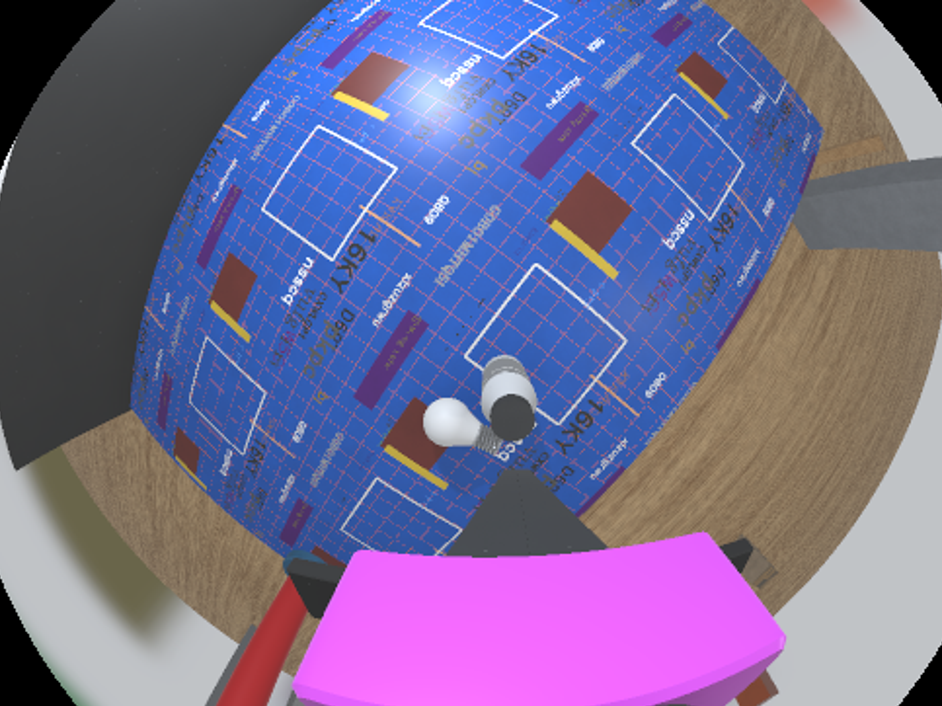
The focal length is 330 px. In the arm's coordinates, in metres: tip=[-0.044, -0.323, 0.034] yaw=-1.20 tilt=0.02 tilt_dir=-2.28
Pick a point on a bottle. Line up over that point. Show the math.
Bottle: at (510, 408)
Where the gripper would land: (506, 411)
Error right in the image ≈ 0.002 m
Error up in the image ≈ 0.002 m
Image right, in the arm's axes = (cos(yaw), sin(yaw)) = (cos(-1.20), sin(-1.20)) = (0.362, -0.932)
Image up, in the arm's axes = (-sin(yaw), cos(yaw)) = (0.932, 0.362)
Move = error right * image right + error up * image up = 0.002 * (0.362, -0.932) + 0.002 * (0.932, 0.362) = (0.003, -0.001) m
Target = tip + move = (-0.044, -0.323) + (0.003, -0.001) = (-0.041, -0.324) m
Length of the move = sqrt(0.003^2 + (-0.001)^2) = 0.003 m
Lined up already (within 0.02 m)? 0.003 < 0.02, so yes
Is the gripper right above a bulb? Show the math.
Bulb: at (457, 426)
Where the gripper would land: (506, 411)
Error right in the image ≈ -0.041 m
Error up in the image ≈ -0.043 m
Image right, in the arm's axes = (cos(yaw), sin(yaw)) = (cos(-1.20), sin(-1.20)) = (0.362, -0.932)
Image up, in the arm's axes = (-sin(yaw), cos(yaw)) = (0.932, 0.362)
Move = error right * image right + error up * image up = -0.041 * (0.362, -0.932) + (-0.043) * (0.932, 0.362) = (-0.055, 0.023) m
Target = tip + move = (-0.044, -0.323) + (-0.055, 0.023) = (-0.099, -0.300) m
Length of the move = sqrt((-0.055)^2 + 0.023^2) = 0.060 m
Lined up (within 0.02 m)? 0.060 >= 0.02, so no
